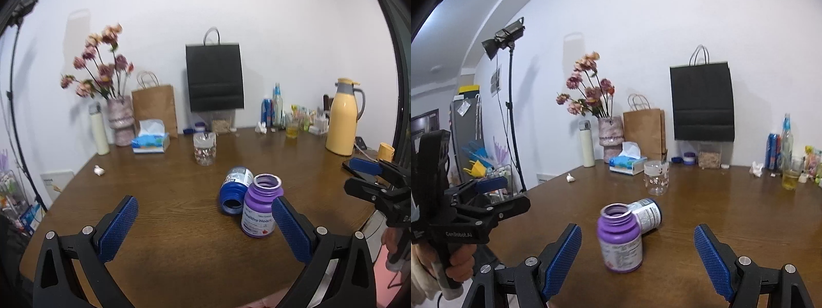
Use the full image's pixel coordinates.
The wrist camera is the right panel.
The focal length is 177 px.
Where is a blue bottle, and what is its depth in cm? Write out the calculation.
Location: (648, 213)
Endpoints: (640, 199), (655, 228)
Size in the image = sqrt((655 - 640)**2 + (228 - 199)**2) = 33 px
Real size ~ 6.2 cm
Distance from the camera = focal length * real size / size in the image = 177 * 6.2 / 33 = 33.3 cm
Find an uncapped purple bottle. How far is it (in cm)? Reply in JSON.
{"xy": [619, 238], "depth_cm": 22.3}
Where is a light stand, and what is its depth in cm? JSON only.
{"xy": [511, 90], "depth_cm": 77.9}
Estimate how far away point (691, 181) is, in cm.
58.3
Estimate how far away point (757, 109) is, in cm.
61.6
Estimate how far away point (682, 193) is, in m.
0.502
